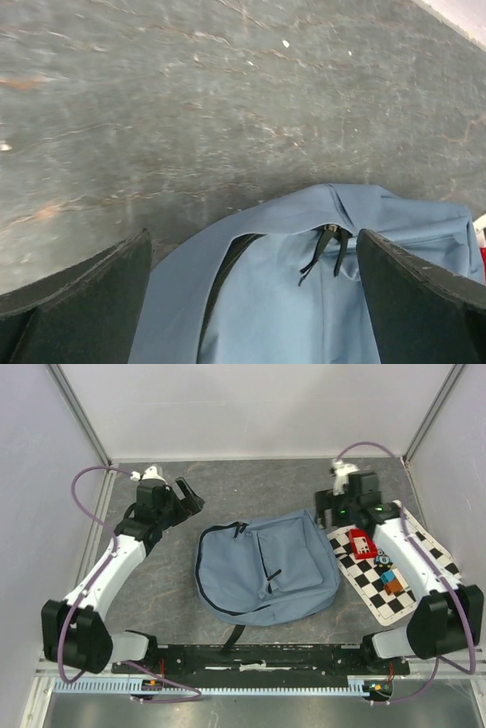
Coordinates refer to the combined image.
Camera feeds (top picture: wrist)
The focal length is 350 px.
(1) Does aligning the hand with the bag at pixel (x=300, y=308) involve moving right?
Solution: yes
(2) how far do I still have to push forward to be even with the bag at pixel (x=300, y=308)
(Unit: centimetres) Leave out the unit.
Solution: 3.5
